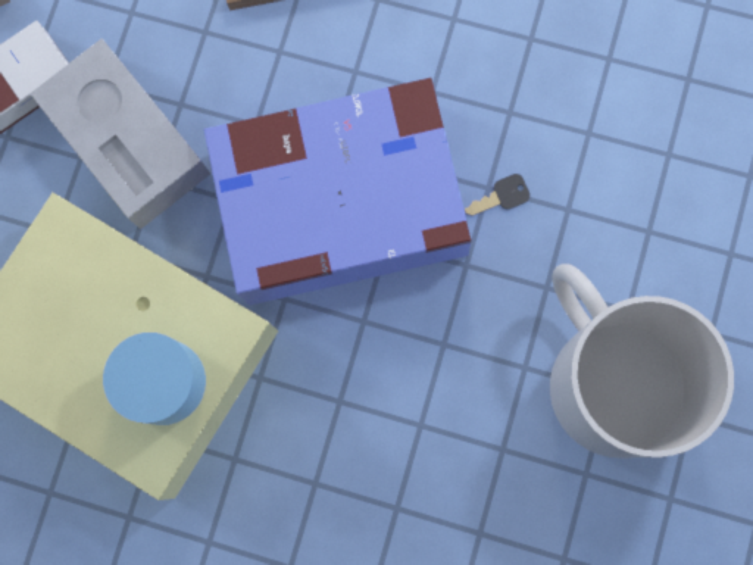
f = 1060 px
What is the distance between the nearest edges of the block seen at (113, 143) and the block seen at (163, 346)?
10mm
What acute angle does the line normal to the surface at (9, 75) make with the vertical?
0 deg
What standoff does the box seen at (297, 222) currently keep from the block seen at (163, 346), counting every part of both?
4mm
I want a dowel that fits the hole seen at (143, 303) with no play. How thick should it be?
9mm
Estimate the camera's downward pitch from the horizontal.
80 deg
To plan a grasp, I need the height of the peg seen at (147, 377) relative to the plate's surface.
36mm
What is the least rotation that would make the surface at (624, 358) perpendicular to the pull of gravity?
0 deg
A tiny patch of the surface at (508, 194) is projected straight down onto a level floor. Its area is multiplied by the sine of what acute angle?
90 deg
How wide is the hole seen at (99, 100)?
29mm
